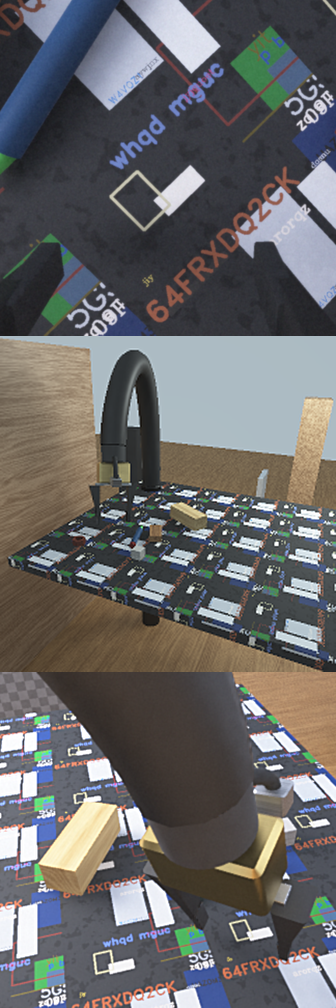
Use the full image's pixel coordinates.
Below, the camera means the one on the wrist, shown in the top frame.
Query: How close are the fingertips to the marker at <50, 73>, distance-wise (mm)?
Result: Approx. 93 mm
